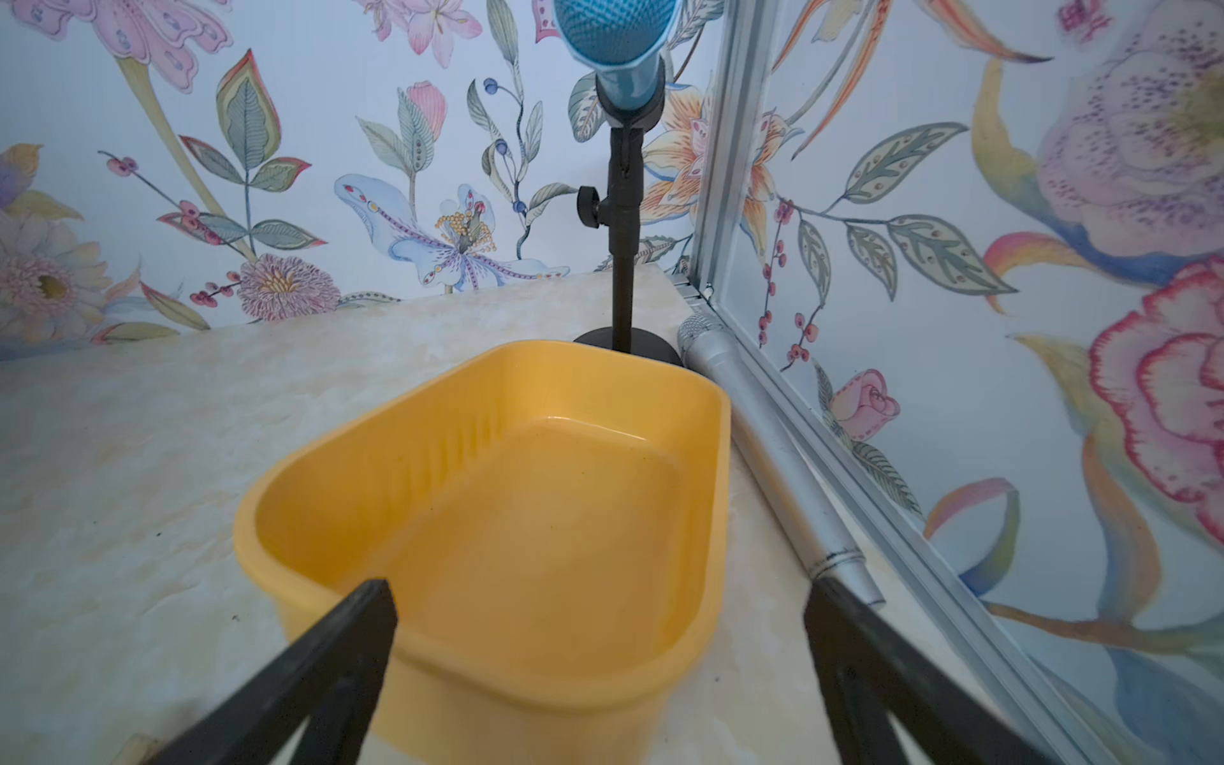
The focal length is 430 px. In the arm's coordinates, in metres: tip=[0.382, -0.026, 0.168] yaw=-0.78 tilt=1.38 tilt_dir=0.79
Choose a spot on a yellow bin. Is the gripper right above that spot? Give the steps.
Yellow bin: pixel (529, 489)
Where the gripper would land: (601, 661)
Offset right in the image: about -0.049 m
Offset up in the image: about 0.132 m
Image right, in the arm's axes = (cos(yaw), sin(yaw)) = (cos(-0.78), sin(-0.78)) = (0.711, -0.703)
Image up, in the arm's axes = (-sin(yaw), cos(yaw)) = (0.703, 0.711)
Move = offset right * image right + offset up * image up = -0.049 * (0.711, -0.703) + 0.132 * (0.703, 0.711) = (0.058, 0.128) m
Target = tip + move = (0.382, -0.026) + (0.058, 0.128) = (0.440, 0.102) m
Length of the move = sqrt(0.058^2 + 0.128^2) = 0.141 m
Lined up (within 0.02 m)? 0.141 >= 0.02, so no
